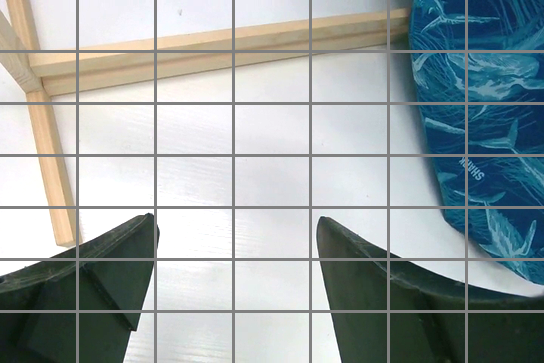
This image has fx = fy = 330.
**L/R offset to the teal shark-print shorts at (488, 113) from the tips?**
Right by 0.209 m

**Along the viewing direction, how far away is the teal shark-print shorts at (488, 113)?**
0.276 m

